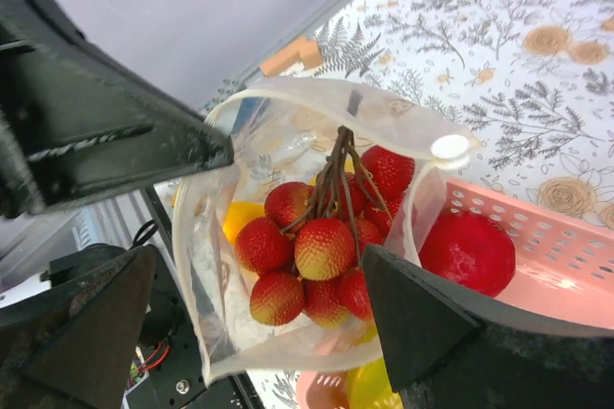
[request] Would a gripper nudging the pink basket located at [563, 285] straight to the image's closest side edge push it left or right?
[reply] right
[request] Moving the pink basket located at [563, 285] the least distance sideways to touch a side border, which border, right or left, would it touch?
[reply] right
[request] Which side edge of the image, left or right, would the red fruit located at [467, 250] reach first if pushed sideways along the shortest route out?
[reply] right
